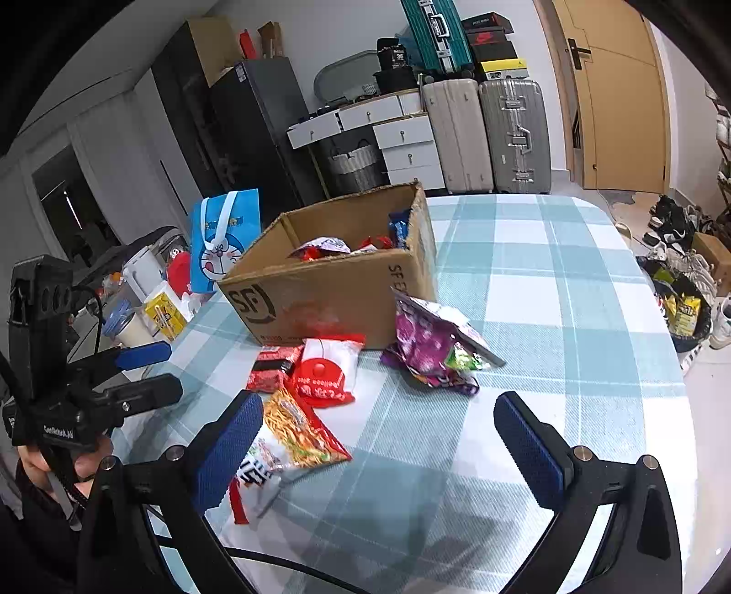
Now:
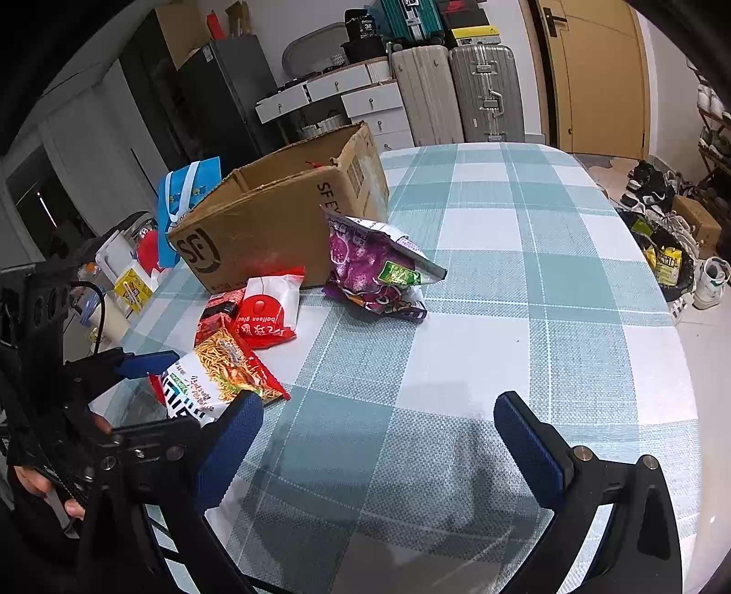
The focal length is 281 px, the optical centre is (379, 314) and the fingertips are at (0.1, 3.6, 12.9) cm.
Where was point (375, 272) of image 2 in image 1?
[441, 357]
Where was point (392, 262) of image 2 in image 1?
[457, 349]
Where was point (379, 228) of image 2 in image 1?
[446, 315]
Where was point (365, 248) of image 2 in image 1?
[431, 331]
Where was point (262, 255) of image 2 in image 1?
[320, 317]
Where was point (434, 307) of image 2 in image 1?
[485, 382]
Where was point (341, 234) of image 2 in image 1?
[408, 315]
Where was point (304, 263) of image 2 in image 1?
[364, 332]
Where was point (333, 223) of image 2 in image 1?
[402, 304]
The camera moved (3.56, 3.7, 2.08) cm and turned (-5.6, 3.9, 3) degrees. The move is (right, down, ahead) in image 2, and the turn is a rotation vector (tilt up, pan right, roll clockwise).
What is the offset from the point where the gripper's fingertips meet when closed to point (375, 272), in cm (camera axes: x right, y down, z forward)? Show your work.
In image 1: (441, 357)
Lens distortion: small
Corrected for the turn = (441, 357) rotated by (5.6, -3.9, -3) degrees = (422, 326)
Parallax in y = 326 - 272 = 54 px
Pixels from centre = 326 - 314 = 12 px
Depth = (focal length * move down - pixels from centre * move ahead) / parallax = (281 * 3.7 - 12 * 2.08) / 54 = (1039.7 - 24.96) / 54 = 1014.74 / 54 = 18.8 cm
Right of the camera = (x - centre x) * depth / focal length = (375 - 379) * 18.8 / 281 = -0.3 cm
Down from the camera = (y - centre y) * depth / focal length = (272 - 314) * 18.8 / 281 = -2.8 cm
From the fingertips = (right, down, depth) - fingertips = (-0.3, -2.8, 18.8) - (0.1, 3.6, 12.9) = (-0.4, -6.4, 5.9) cm
Between the fingers? no
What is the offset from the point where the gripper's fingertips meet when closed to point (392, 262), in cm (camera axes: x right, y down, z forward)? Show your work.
In image 1: (457, 349)
Lens distortion: small
Corrected for the turn = (457, 349) rotated by (5.6, -3.9, -3) degrees = (437, 317)
Parallax in y = 317 - 262 = 55 px
Pixels from centre = 317 - 314 = 3 px
Depth = (focal length * move down - pixels from centre * move ahead) / parallax = (281 * 3.7 - 3 * 2.08) / 55 = (1039.7 - 6.24) / 55 = 1033.46 / 55 = 18.8 cm
Right of the camera = (x - centre x) * depth / focal length = (392 - 379) * 18.8 / 281 = 0.9 cm
Down from the camera = (y - centre y) * depth / focal length = (262 - 314) * 18.8 / 281 = -3.5 cm
From the fingertips = (right, down, depth) - fingertips = (0.9, -3.5, 18.8) - (0.1, 3.6, 12.9) = (0.8, -7.1, 5.9) cm
Between the fingers? no
